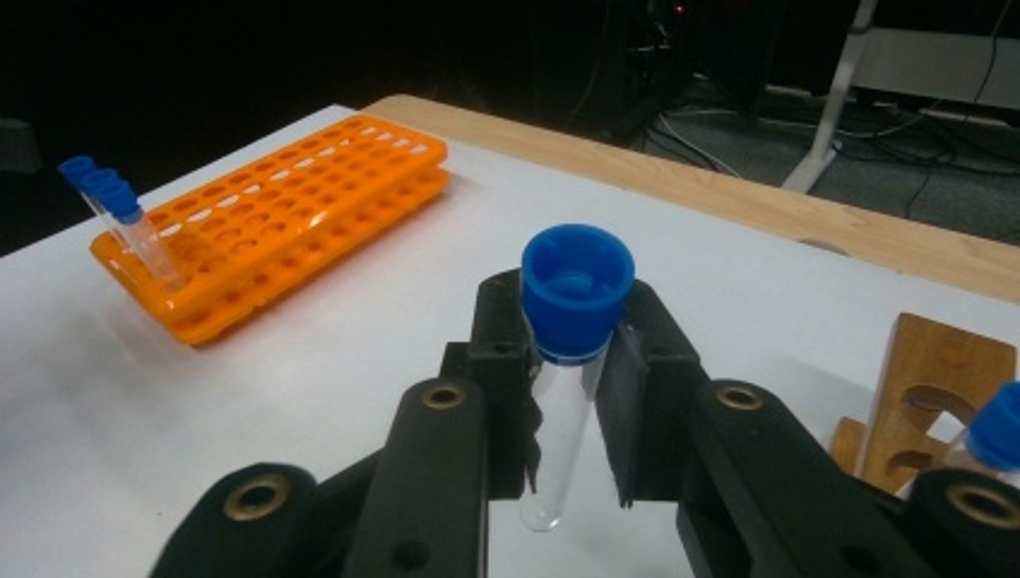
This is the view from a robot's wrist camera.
1. Which is the far one, the blue cap or the blue-capped tubes?
I'd go with the blue-capped tubes.
2. Checking: how far is the wooden rack at [934, 374] from my camera right now, in metres?
The depth is 0.177 metres.
3. From end to end, how long is the orange rack at [287, 179], in metres?
0.236 metres.
